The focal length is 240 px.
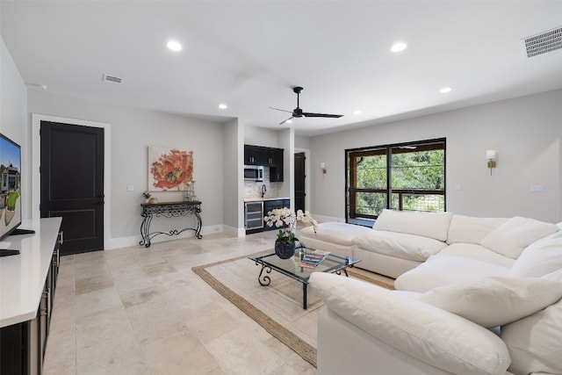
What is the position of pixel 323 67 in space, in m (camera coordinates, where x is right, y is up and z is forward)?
(0.54, 1.54, 3.12)

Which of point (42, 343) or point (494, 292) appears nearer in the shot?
point (494, 292)

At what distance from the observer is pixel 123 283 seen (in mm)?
3072

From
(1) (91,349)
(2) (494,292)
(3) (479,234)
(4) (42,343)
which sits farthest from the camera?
(3) (479,234)

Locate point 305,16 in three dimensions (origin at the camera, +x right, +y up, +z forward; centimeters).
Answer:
(21, 152, 218)

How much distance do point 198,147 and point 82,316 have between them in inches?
155

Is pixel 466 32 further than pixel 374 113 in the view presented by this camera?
No

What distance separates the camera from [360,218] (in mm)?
7129

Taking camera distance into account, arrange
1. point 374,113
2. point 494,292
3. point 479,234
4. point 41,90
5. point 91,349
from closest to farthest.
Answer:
point 494,292
point 91,349
point 479,234
point 41,90
point 374,113

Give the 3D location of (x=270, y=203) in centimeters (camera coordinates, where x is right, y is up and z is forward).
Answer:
(-26, -40, 620)

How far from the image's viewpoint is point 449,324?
960 millimetres

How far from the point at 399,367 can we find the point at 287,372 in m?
0.91

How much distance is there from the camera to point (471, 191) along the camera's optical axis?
4.86 metres

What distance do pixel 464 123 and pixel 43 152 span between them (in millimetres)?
7614

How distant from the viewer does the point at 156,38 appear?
249 centimetres

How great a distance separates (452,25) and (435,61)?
0.75 m

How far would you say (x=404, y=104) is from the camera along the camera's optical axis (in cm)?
462

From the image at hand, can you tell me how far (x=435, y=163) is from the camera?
18.5ft

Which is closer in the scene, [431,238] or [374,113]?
[431,238]

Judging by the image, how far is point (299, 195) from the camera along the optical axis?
8086mm

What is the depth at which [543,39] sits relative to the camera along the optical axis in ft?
8.34

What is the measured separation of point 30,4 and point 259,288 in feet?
11.2

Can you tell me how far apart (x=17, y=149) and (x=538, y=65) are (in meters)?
6.24
